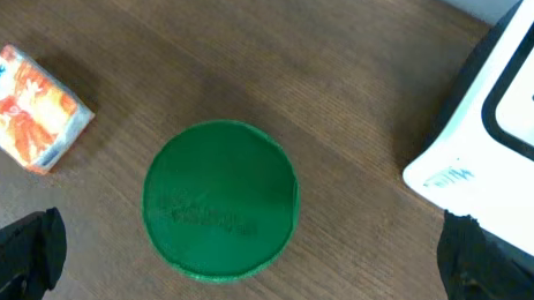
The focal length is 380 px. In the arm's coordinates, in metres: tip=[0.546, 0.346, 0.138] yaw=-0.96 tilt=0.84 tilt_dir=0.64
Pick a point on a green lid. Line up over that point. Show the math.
Green lid: pixel (220, 190)
Going straight down, the gripper lands at: (246, 245)
Gap right in the image ≈ -0.011 m
Gap up in the image ≈ 0.021 m
Image right, in the arm's axes = (cos(yaw), sin(yaw)) = (cos(-0.96), sin(-0.96)) = (0.574, -0.819)
Image up, in the arm's axes = (-sin(yaw), cos(yaw)) = (0.819, 0.574)
Move = gap right × image right + gap up × image up = -0.011 × (0.574, -0.819) + 0.021 × (0.819, 0.574) = (0.011, 0.021) m
New position = tip + move = (0.546, 0.346) + (0.011, 0.021) = (0.557, 0.367) m
Length of the move = √(0.011² + 0.021²) = 0.024 m
Lined up already (within 0.02 m)? 0.024 ≥ 0.02, so no
